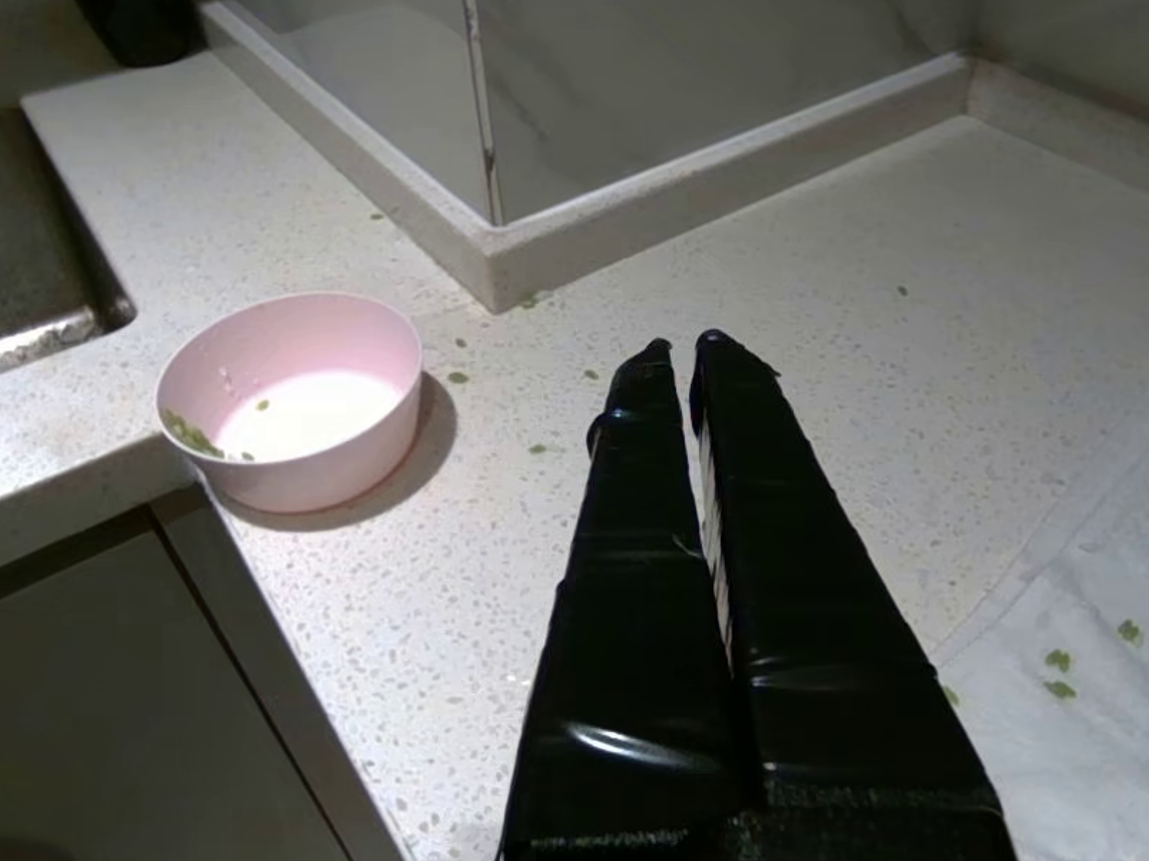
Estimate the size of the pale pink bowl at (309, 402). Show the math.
True size ≈ 12.1 cm
Edge pixels: (156, 402), (417, 402)
Size in the image = 417 − 156 = 261 px
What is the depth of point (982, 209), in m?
0.596
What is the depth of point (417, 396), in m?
0.438
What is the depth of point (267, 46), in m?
0.706
